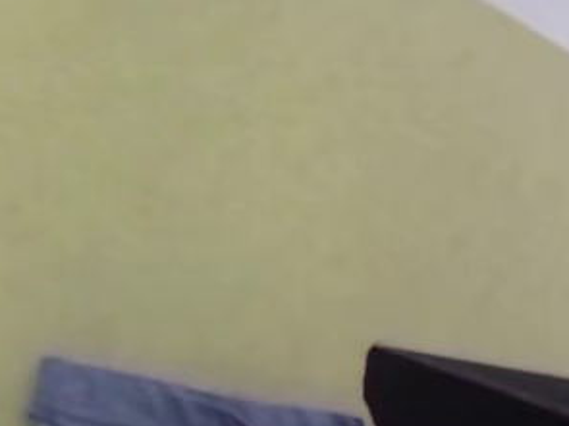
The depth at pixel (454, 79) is 16.5 inches.
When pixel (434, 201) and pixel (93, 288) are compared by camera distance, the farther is pixel (434, 201).
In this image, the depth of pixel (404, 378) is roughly 3.9 inches.
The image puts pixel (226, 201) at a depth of 13.1 inches.
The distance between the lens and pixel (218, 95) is 14.0 inches.
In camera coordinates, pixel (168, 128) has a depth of 13.3 inches.
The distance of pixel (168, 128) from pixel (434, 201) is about 6.1 inches.
